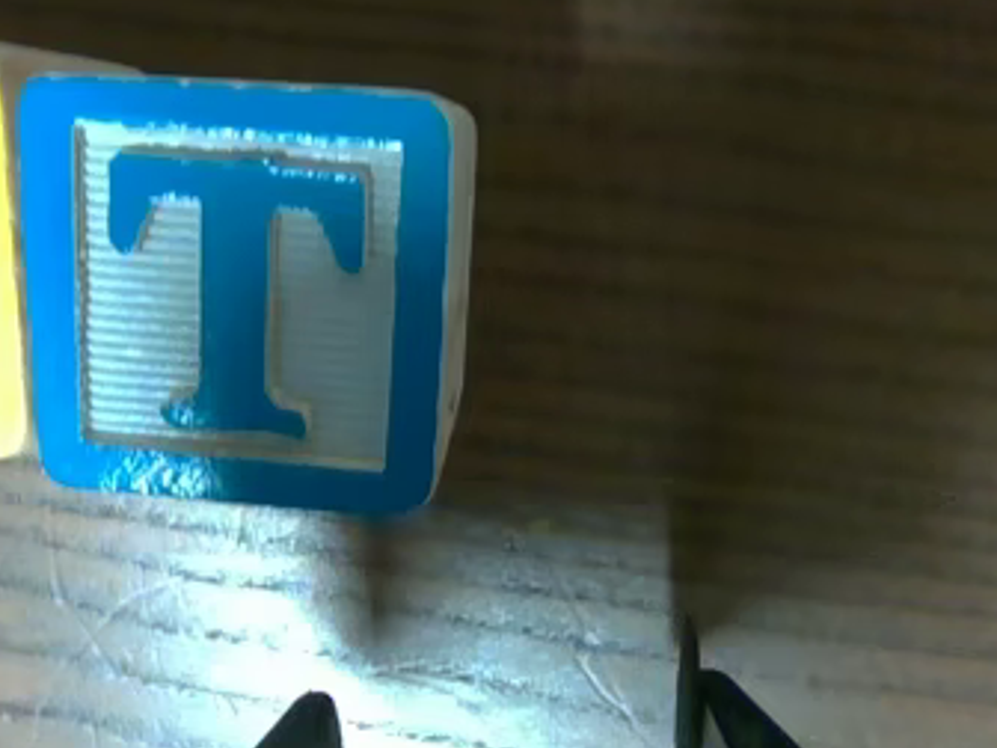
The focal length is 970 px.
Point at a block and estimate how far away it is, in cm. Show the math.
Position in the image: (241, 209)
Edges: (227, 499), (249, 87)
Apparent span = sqrt((249 - 227)**2 + (499 - 87)**2) = 413 px
Real span ~ 2.9 cm
Distance from the camera = focal length * real span / apparent span = 970 * 2.9 / 413 = 6.8 cm
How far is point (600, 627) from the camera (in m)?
0.107
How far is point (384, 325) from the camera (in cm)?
6.8
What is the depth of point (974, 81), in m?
0.090
